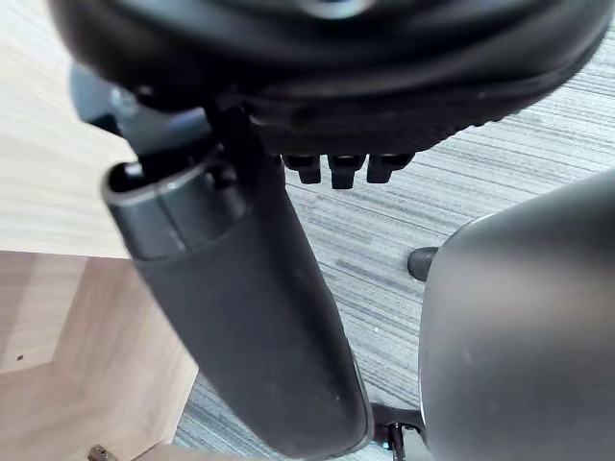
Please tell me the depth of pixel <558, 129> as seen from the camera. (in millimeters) It's about 519mm away.
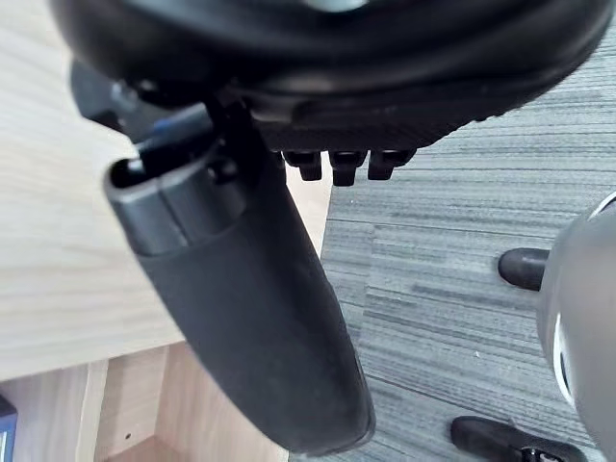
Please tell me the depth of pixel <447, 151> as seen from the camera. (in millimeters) It's about 586mm away.
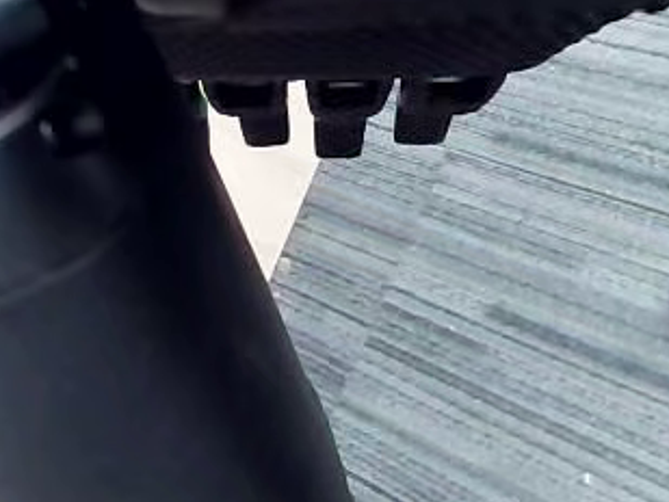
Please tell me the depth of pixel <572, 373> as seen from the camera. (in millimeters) It's about 576mm away.
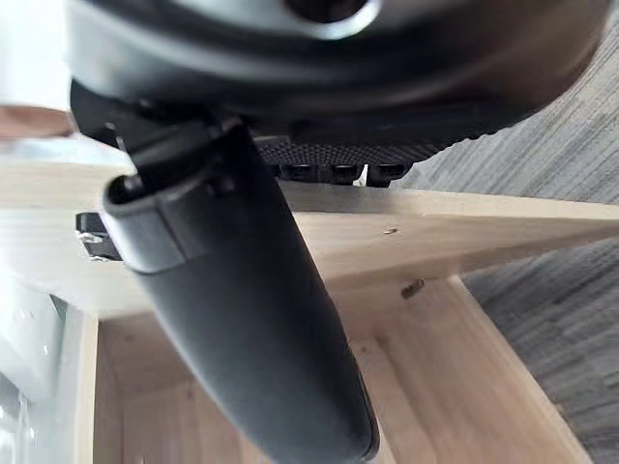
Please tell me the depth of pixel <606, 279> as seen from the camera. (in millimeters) It's about 559mm away.
